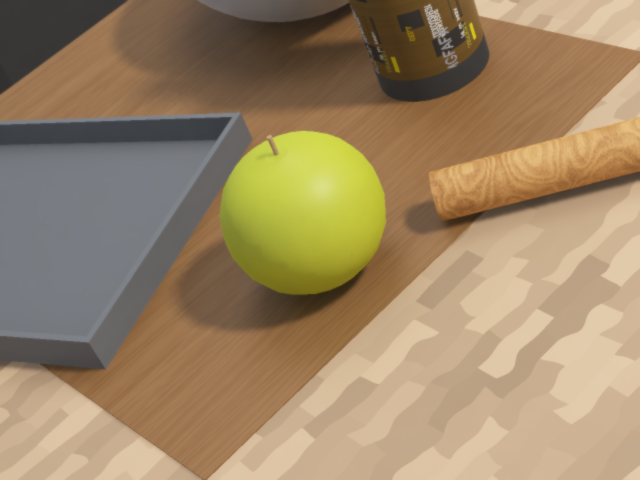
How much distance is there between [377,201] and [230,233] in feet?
0.230

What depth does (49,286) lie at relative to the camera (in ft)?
2.290

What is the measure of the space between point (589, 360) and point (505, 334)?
0.139 ft

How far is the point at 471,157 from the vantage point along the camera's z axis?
2.179ft

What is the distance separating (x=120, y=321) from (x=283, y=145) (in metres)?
0.128

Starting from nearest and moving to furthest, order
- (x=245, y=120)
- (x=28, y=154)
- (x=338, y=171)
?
(x=338, y=171) → (x=245, y=120) → (x=28, y=154)

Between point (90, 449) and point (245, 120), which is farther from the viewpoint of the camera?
point (245, 120)

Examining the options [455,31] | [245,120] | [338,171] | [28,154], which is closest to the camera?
[338,171]

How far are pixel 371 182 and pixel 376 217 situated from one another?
1.6cm

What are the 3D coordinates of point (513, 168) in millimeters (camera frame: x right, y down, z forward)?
(92, -34, 607)

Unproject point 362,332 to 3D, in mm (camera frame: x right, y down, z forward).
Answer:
(20, 43, 593)

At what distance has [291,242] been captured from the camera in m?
0.577

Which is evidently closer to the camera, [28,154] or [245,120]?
[245,120]

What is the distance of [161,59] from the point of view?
2.819 ft

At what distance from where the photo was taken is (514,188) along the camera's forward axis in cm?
60.9

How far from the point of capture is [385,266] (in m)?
0.622

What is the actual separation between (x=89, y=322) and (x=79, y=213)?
0.102 m

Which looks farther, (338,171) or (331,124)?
(331,124)

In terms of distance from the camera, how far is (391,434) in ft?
1.771

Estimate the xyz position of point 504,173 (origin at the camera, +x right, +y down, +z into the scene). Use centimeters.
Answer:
(8.8, -3.2, 60.8)

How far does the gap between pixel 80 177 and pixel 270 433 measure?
272 mm

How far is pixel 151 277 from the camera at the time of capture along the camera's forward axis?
26.16 inches

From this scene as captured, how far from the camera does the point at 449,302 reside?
1.932ft
